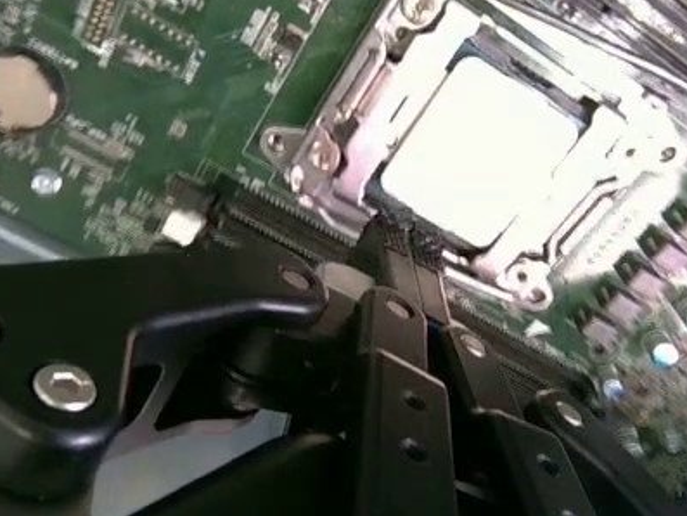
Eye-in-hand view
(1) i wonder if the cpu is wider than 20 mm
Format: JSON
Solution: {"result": true}
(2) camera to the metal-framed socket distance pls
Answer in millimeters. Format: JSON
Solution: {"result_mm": 176}
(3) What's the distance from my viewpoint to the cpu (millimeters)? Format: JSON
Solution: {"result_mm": 185}
